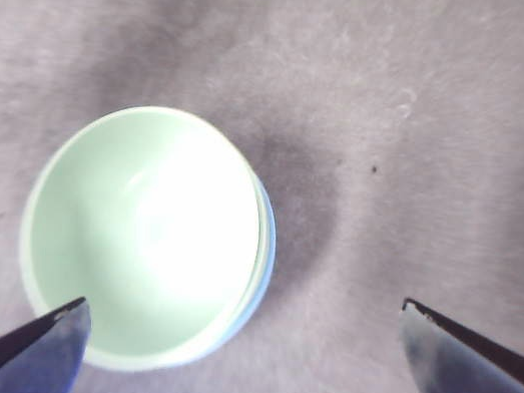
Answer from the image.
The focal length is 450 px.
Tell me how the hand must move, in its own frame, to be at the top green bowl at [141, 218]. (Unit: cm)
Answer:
Move the gripper 6.9 centimetres left, 3.3 centimetres down and 16.4 centimetres forward.
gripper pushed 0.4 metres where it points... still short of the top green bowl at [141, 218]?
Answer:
no
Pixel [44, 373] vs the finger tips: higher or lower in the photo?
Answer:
In the photo, pixel [44, 373] appears lower than the finger tips.
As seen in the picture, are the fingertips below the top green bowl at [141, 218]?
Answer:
Yes.
